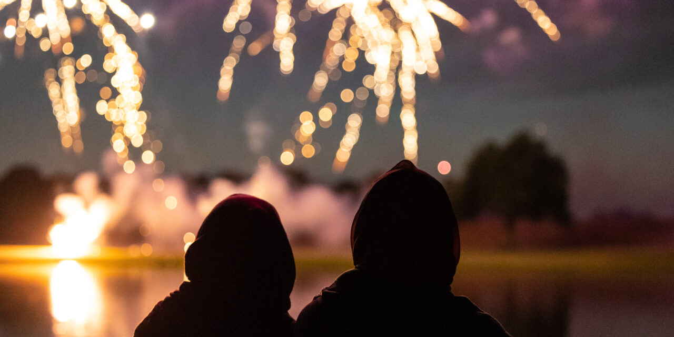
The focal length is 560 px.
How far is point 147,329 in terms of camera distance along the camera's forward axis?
3.36m

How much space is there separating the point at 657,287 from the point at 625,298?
632 cm

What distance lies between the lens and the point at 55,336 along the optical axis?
9.37 m

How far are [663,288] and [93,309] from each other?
2205 cm

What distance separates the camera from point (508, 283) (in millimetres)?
22688

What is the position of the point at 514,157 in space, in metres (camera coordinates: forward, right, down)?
(41.22, 13.08, -0.79)

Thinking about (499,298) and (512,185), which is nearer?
(499,298)

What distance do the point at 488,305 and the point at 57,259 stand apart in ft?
116

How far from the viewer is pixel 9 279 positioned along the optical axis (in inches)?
921

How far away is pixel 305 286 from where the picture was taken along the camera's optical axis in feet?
62.5

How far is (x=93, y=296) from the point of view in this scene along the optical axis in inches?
647

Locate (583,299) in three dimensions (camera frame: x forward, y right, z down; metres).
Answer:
(17.70, 7.80, 4.15)

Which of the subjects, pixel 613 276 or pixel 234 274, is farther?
pixel 613 276

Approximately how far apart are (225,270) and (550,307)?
45.0 feet

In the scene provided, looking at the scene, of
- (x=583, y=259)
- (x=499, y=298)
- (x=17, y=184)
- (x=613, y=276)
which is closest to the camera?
(x=499, y=298)

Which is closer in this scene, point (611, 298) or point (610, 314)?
point (610, 314)

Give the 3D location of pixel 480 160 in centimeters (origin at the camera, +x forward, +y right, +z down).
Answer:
(4191, 1074, -61)

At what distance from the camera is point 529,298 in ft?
55.4

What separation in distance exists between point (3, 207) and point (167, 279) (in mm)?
29260

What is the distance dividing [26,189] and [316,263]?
26.1 m

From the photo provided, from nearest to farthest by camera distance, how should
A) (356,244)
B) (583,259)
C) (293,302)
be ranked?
(356,244) → (293,302) → (583,259)

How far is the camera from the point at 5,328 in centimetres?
1030

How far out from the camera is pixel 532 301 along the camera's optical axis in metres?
16.1
